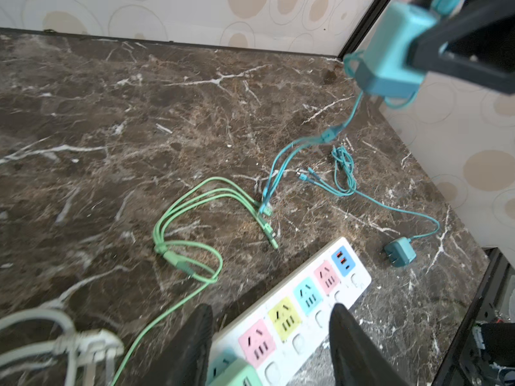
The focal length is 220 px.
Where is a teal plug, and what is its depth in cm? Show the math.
Location: (400, 252)
Edge pixels: (389, 258), (411, 246)
Apparent size = √((411 − 389)² + (258 − 246)²) = 25 px
Physical size ≈ 4.8 cm
Depth = focal length × physical size ÷ apparent size = 220 × 4.8 ÷ 25 = 42.2 cm
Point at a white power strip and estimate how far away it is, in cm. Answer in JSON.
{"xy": [278, 333], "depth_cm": 24.7}
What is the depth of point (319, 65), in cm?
65.0
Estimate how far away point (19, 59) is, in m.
0.296
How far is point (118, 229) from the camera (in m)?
0.256
